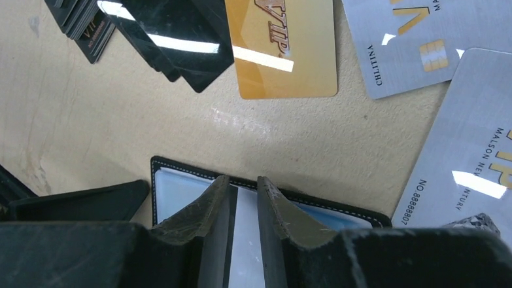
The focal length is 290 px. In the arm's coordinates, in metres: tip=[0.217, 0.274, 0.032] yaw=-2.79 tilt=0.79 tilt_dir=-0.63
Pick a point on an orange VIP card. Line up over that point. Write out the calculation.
Orange VIP card: pixel (278, 4)
Going straight down, the gripper lands at: (260, 173)
Error right in the picture ≈ 0.014 m
Error up in the picture ≈ 0.090 m
Picture right, in the arm's axes = (cos(yaw), sin(yaw)) = (cos(-2.79), sin(-2.79)) = (-0.939, -0.344)
Picture up, in the arm's axes = (-sin(yaw), cos(yaw)) = (0.344, -0.939)
Move = error right × picture right + error up × picture up = 0.014 × (-0.939, -0.344) + 0.090 × (0.344, -0.939) = (0.018, -0.089) m
Target = tip + move = (0.217, 0.274) + (0.018, -0.089) = (0.235, 0.185) m
Distance to move = √(0.018² + (-0.089)²) = 0.091 m
Lined up before the move (within 0.02 m)? 0.091 ≥ 0.02, so no
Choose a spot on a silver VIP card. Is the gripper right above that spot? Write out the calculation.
Silver VIP card: pixel (422, 16)
Going straight down, the gripper lands at: (260, 173)
Error right in the picture ≈ 0.074 m
Error up in the picture ≈ 0.079 m
Picture right, in the arm's axes = (cos(yaw), sin(yaw)) = (cos(-2.79), sin(-2.79)) = (-0.939, -0.344)
Picture up, in the arm's axes = (-sin(yaw), cos(yaw)) = (0.344, -0.939)
Move = error right × picture right + error up × picture up = 0.074 × (-0.939, -0.344) + 0.079 × (0.344, -0.939) = (-0.042, -0.100) m
Target = tip + move = (0.217, 0.274) + (-0.042, -0.100) = (0.175, 0.174) m
Distance to move = √((-0.042)² + (-0.100)²) = 0.108 m
Lined up (within 0.02 m)? 0.108 ≥ 0.02, so no
